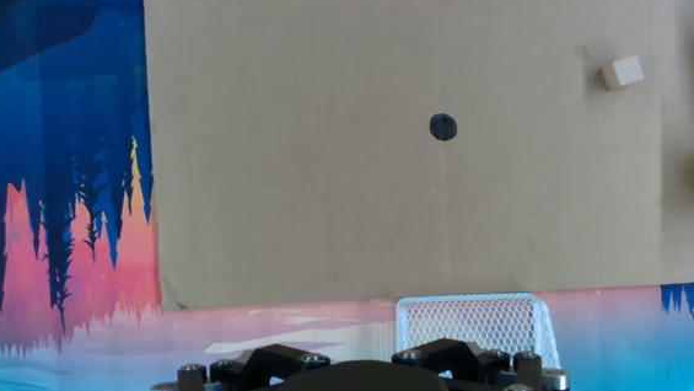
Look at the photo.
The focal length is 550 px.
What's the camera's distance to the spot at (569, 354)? 44.3 cm
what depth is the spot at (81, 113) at 44.7 cm
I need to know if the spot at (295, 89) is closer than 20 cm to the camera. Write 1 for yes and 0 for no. 0
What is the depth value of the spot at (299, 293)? 44.3 cm
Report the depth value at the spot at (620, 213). 43.6 cm
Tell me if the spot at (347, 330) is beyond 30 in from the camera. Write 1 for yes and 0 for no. 0
